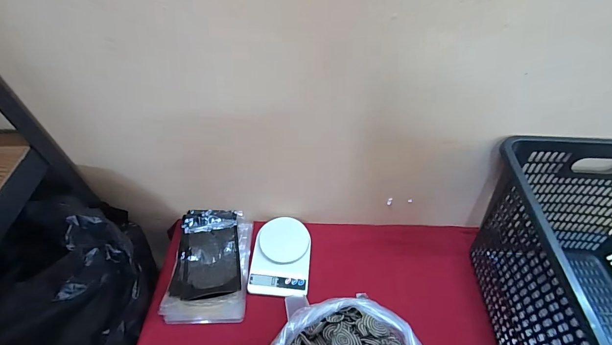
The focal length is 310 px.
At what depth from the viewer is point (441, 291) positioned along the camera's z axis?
2.265ft

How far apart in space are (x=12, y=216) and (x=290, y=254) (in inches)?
19.41

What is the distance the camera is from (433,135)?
2.055ft

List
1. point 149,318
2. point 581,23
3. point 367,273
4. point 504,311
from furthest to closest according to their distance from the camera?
point 367,273 → point 149,318 → point 504,311 → point 581,23

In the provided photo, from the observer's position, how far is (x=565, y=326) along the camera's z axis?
0.40 metres

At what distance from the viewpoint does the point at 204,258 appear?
27.10 inches

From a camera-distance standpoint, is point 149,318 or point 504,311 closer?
point 504,311

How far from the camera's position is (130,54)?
0.56 meters

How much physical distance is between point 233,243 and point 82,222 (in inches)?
11.58

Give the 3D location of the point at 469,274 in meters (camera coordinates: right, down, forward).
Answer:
(0.359, 0.224, 0.679)

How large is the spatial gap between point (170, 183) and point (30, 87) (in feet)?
1.00

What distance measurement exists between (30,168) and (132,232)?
23.7cm

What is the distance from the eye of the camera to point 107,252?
0.55m

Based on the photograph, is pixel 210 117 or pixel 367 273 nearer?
pixel 210 117

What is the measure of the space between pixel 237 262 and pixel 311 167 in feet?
0.87

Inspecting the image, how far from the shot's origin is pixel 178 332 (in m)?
0.62

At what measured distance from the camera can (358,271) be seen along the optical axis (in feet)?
2.67

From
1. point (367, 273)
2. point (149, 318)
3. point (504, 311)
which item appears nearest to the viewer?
point (504, 311)

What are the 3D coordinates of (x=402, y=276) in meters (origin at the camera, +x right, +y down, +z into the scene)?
(0.238, 0.256, 0.761)

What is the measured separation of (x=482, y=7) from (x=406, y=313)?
2.065 feet

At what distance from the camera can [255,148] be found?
717mm

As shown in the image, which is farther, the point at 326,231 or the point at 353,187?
the point at 326,231

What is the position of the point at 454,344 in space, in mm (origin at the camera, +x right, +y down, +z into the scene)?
(304, 352, 634)
